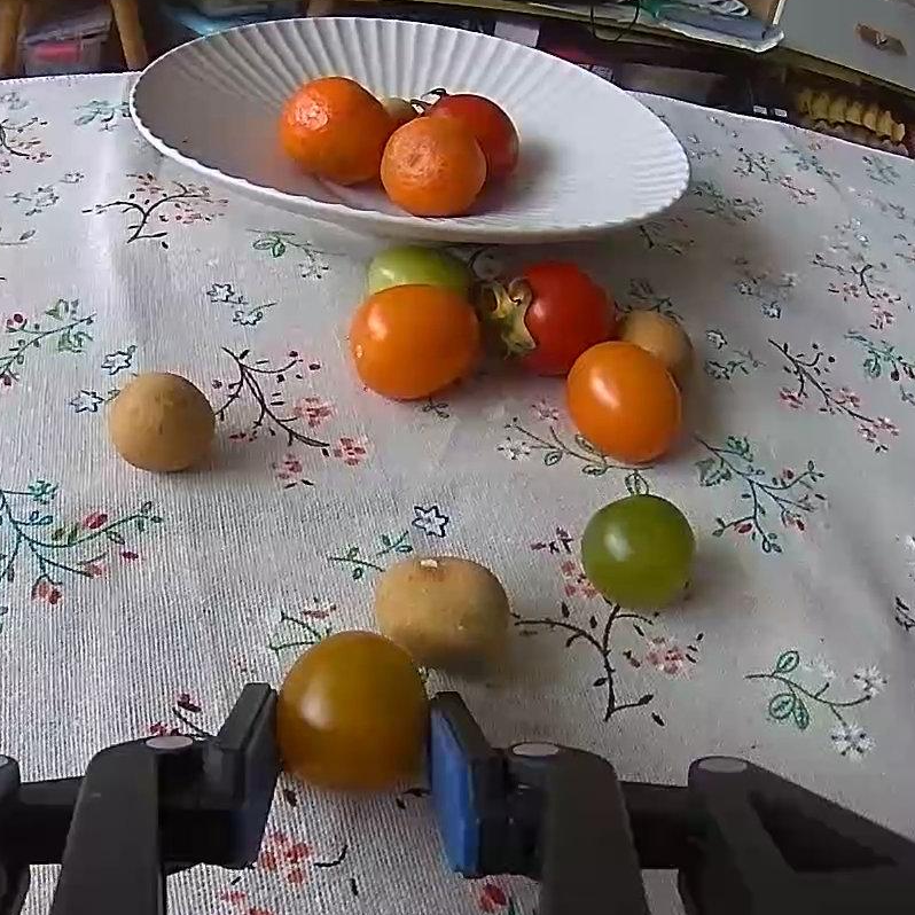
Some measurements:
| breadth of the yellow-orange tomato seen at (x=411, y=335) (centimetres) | 4 |
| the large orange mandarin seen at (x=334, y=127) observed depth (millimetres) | 281 |
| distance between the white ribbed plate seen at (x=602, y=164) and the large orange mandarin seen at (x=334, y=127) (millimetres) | 105 |
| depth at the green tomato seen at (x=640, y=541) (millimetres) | 187 |
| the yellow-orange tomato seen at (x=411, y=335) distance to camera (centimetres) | 23 |
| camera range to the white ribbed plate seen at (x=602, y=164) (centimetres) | 30 |
